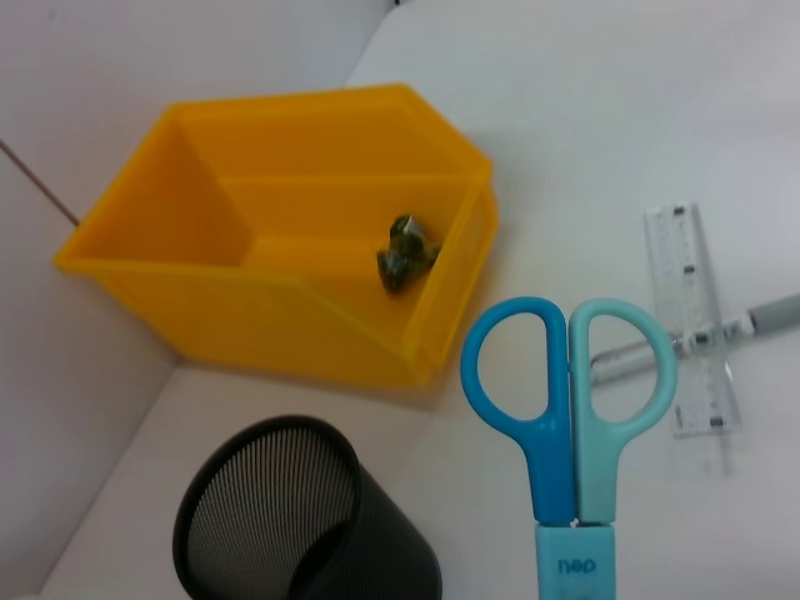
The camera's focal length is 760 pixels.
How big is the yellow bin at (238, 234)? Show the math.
Real size ≈ 23.4 cm
Edge pixels: (105, 193), (486, 252)
Size in pixels = sqrt((486 - 105)^2 + (252 - 193)^2) = 386 px
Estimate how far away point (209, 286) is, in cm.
39.6
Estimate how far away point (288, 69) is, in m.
0.614
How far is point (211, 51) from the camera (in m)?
0.542
